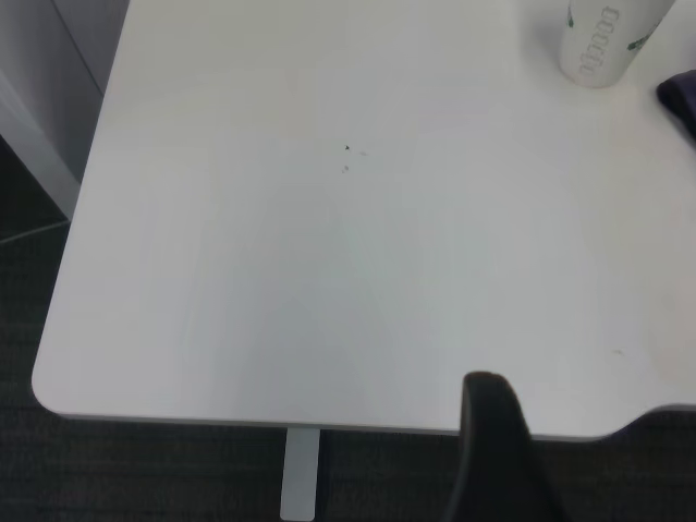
From the viewpoint of this photo, the spot at pixel (671, 207) is 54 cm away.
The spot at pixel (481, 49) lies at roughly 62 cm from the camera.
Of the spot at pixel (549, 340) and the spot at pixel (281, 144), the one farther from the camera is the spot at pixel (281, 144).
The spot at pixel (484, 195) is at a depth of 56 cm.
Between the spot at pixel (53, 247) and the spot at pixel (31, 81), the object deeper in the scene is the spot at pixel (53, 247).
